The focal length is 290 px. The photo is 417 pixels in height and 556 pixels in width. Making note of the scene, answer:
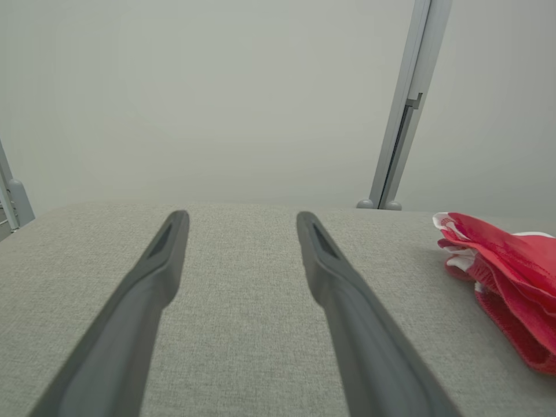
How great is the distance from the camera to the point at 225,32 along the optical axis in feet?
1.843

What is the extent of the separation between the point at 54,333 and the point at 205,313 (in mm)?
121

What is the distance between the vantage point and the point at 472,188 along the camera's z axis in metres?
0.733

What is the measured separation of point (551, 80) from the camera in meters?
0.609

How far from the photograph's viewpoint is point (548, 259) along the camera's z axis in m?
0.227

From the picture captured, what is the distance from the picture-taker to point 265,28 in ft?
1.837

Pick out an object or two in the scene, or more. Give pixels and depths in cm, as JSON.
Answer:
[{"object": "red garment", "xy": [536, 289], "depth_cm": 20.9}]

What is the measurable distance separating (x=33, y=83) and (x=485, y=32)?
3.233 feet

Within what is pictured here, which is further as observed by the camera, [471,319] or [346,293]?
[471,319]

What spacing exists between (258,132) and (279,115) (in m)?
0.062

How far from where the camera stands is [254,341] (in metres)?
0.219

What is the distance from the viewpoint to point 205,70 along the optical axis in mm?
595

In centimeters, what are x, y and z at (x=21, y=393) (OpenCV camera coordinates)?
(-17.0, 12.4, 16.9)

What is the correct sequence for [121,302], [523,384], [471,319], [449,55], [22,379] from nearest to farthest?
[121,302] < [22,379] < [523,384] < [471,319] < [449,55]

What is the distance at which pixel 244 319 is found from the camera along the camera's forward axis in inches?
9.25

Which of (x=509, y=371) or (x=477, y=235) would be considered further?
(x=477, y=235)

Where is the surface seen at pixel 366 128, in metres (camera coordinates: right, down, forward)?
(0.200, -0.182, 0.661)

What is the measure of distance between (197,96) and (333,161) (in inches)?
13.88
